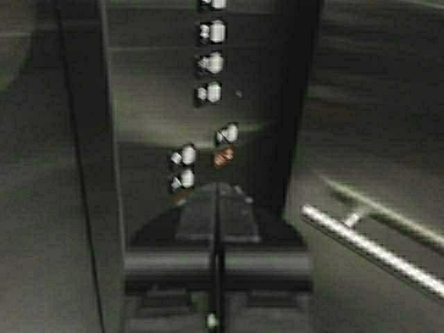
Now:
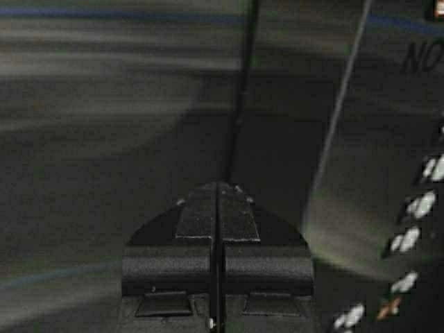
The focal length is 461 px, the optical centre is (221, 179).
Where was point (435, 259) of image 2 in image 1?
[253, 117]
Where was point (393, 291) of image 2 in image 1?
[220, 139]
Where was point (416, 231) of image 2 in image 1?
[217, 87]
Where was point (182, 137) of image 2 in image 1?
[14, 18]
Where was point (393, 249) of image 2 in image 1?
[201, 98]
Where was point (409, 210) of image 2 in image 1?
[202, 66]
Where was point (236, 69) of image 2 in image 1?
out of view
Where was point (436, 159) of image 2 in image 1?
[209, 25]
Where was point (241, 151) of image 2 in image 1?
[62, 28]
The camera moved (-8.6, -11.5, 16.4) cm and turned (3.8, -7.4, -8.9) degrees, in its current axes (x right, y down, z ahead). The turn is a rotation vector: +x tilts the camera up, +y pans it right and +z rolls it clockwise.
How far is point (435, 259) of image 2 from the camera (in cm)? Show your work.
In image 1: (253, 117)
Lens distortion: small
Corrected for the turn = (253, 117) rotated by (-3.8, 7.4, 8.9) degrees = (320, 157)
Parallax in x = 320 - 435 = -115 px
Pixels from centre = 320 - 221 = 99 px
Depth = (focal length · move right - pixels from centre · move ahead) / parallax = (461 · (-8.6) - 99 · 16.4) / (-115) = (-3964.6 - 1623.6) / (-115) = -5588.2 / (-115) = 48.6 cm
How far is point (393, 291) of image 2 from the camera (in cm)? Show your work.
In image 1: (220, 139)
Lens distortion: small
Corrected for the turn = (220, 139) rotated by (-3.8, 7.4, 8.9) degrees = (283, 174)
Parallax in y = 174 - 291 = -117 px
Pixels from centre = 174 - 179 = -5 px
Depth = (focal length · move down - pixels from centre · move ahead) / parallax = (461 · (-11.5) - (-5) · 16.4) / (-117) = (-5301.5 - (-82)) / (-117) = -5219.5 / (-117) = 44.6 cm
